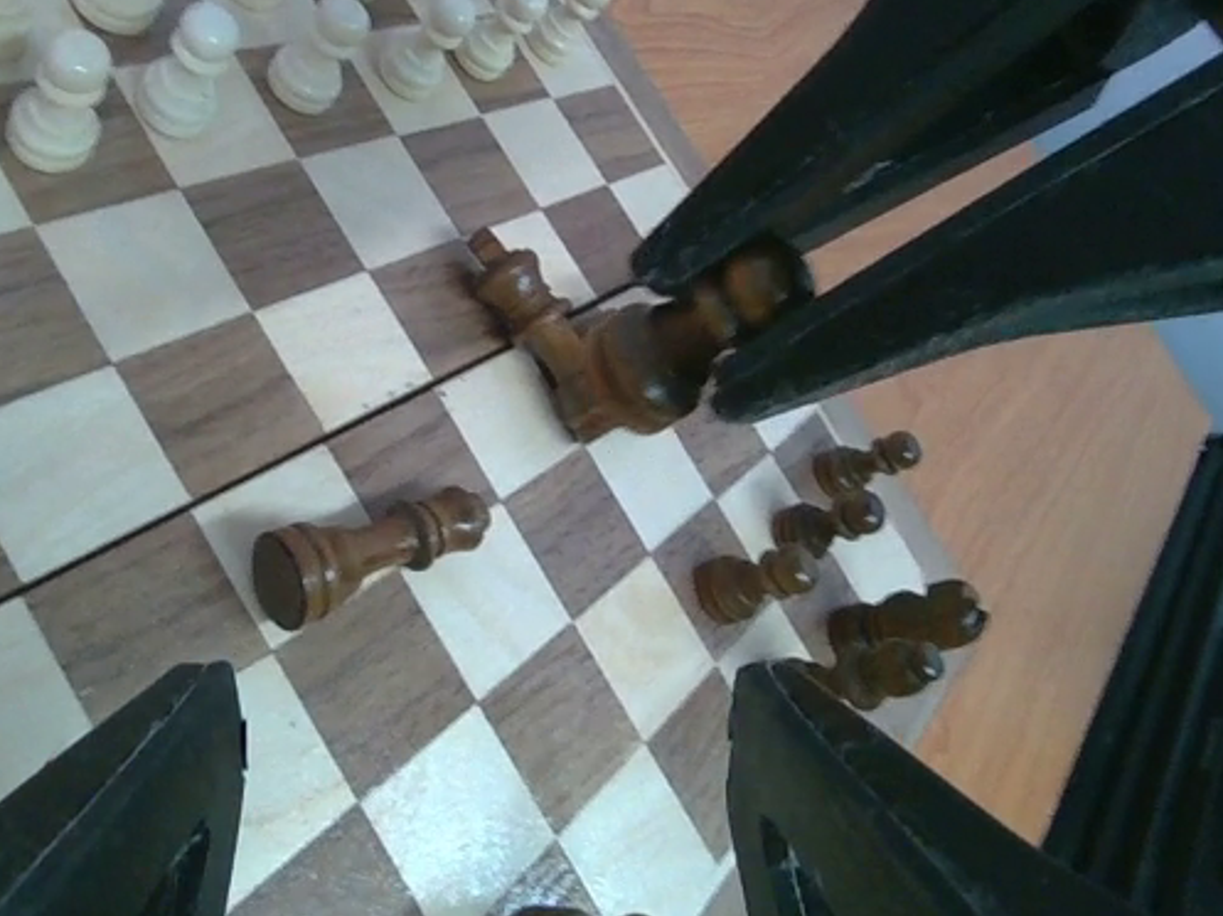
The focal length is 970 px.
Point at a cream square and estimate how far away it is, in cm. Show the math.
Pixel: (65, 471)
Edge pixels: (30, 395), (103, 542)
Size in the image = sqrt((103 - 30)**2 + (542 - 395)**2) = 164 px
True size ~ 2.8 cm
Depth = focal length * true size / size in the image = 970 * 2.8 / 164 = 16.6 cm
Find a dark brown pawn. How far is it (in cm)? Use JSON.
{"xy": [311, 570], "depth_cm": 15.7}
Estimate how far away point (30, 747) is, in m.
0.14
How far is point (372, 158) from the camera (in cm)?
22.7
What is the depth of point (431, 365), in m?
0.21
